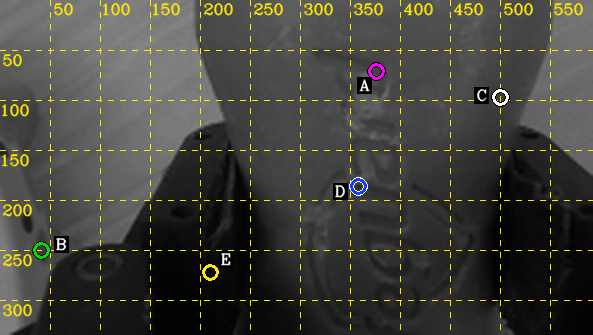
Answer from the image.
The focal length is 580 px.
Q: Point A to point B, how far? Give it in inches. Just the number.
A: 5.4
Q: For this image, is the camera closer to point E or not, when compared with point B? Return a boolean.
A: True
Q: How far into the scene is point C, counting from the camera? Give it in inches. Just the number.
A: 2.6
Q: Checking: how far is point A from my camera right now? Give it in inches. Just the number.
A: 2.5
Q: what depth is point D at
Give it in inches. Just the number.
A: 2.6
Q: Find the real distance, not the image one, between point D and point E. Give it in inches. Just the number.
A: 0.8
